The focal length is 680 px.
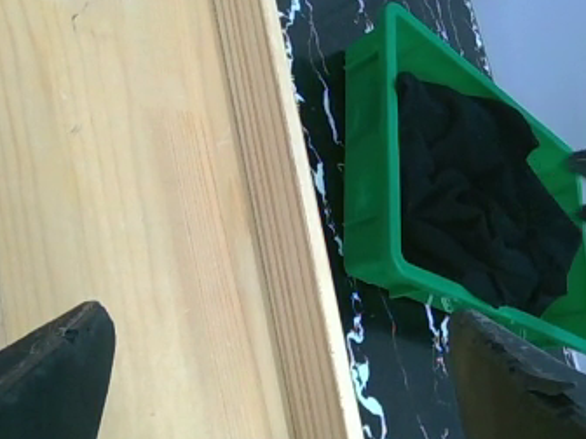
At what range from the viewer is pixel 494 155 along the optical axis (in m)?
0.63

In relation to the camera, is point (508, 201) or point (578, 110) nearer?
point (508, 201)

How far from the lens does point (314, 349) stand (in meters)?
0.44

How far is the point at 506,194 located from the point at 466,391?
1.701ft

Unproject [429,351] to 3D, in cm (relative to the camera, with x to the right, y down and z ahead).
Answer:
(12.2, 11.8, 60.6)

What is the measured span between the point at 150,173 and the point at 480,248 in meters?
0.29

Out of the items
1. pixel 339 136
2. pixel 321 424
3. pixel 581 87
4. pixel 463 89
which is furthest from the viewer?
pixel 581 87

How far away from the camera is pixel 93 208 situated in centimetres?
38.9

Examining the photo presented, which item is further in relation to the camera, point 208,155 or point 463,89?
point 463,89

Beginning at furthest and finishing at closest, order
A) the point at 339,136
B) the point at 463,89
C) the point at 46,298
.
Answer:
the point at 463,89 → the point at 339,136 → the point at 46,298

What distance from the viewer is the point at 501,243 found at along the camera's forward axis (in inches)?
23.03

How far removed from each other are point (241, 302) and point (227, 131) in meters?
0.12

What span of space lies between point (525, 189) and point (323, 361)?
331 millimetres

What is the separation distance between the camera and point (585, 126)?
87.5 centimetres

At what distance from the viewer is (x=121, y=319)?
0.38 m

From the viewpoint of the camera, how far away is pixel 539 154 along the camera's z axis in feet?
2.63

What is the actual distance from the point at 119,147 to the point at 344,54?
0.28 metres

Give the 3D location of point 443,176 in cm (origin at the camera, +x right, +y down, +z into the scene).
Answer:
(12.7, -3.6, 57.3)

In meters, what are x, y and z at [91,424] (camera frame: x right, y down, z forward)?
(-0.039, 0.040, 0.132)

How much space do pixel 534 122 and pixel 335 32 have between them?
268mm

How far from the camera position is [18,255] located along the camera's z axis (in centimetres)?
35.0

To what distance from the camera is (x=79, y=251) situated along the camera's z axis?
0.38m

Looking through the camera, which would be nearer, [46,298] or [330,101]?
[46,298]
